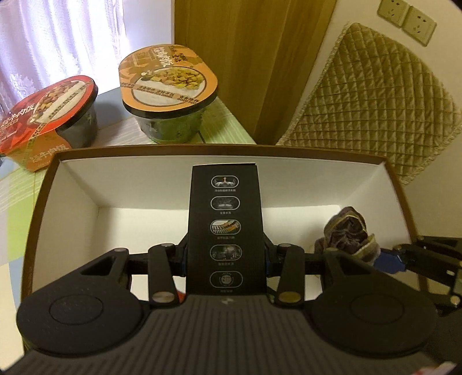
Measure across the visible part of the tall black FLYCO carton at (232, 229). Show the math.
Real size: about 4.0 cm
Edges: (188, 229), (262, 229)
Apparent size = 262 - 188 = 74 px
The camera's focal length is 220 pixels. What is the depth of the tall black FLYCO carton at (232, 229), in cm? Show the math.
Distance from the camera = focal length * real size / apparent size = 220 * 4.0 / 74 = 11.9 cm
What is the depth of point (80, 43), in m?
0.72
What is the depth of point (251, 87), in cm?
58.7
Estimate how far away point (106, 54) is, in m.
0.86
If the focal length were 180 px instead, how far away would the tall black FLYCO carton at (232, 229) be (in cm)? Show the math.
Distance from the camera = focal length * real size / apparent size = 180 * 4.0 / 74 = 9.7 cm
